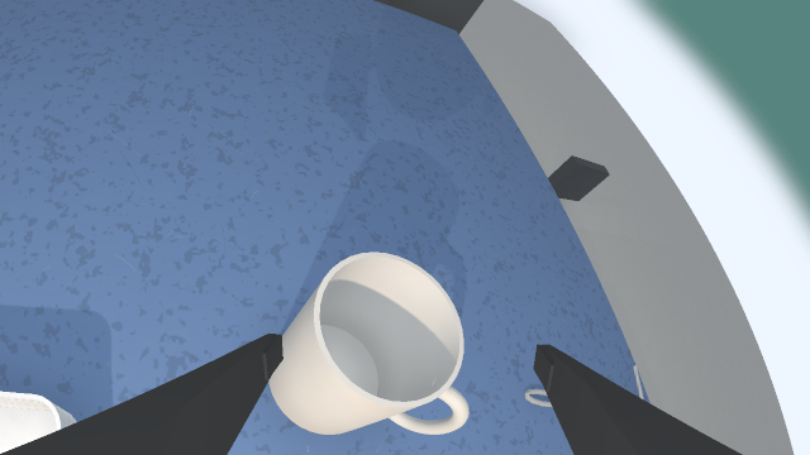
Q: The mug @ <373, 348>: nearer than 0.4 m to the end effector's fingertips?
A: Yes.
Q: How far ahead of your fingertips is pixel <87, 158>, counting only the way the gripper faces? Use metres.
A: 0.135 m.
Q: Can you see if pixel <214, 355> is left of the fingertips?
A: Yes.
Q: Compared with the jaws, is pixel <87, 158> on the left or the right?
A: Left.
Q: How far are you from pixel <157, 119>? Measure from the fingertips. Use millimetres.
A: 337 mm.
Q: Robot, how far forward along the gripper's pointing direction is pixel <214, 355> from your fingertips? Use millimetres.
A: 102 mm.
